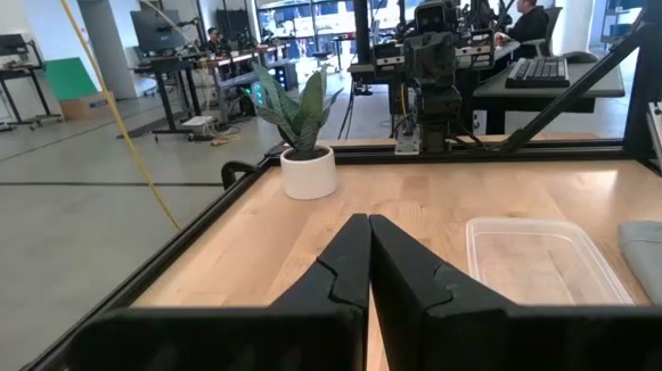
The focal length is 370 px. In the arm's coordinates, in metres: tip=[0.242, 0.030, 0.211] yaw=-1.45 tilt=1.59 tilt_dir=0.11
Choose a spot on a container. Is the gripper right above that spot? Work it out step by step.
Container: at (536, 258)
Where the gripper would land: below the image
Offset right in the image ~ 0.199 m
Offset up in the image ~ 0.268 m
Image right, in the arm's axes = (cos(yaw), sin(yaw)) = (cos(-1.45), sin(-1.45)) = (0.121, -0.993)
Image up, in the arm's axes = (-sin(yaw), cos(yaw)) = (0.993, 0.121)
Move = offset right * image right + offset up * image up = 0.199 * (0.121, -0.993) + 0.268 * (0.993, 0.121) = (0.290, -0.165) m
New position = tip + move = (0.242, 0.030) + (0.290, -0.165) = (0.532, -0.135) m
Distance to move = sqrt(0.290**2 + (-0.165)**2) = 0.334 m
Lined up (within 0.02 m)? 0.334 >= 0.02, so no
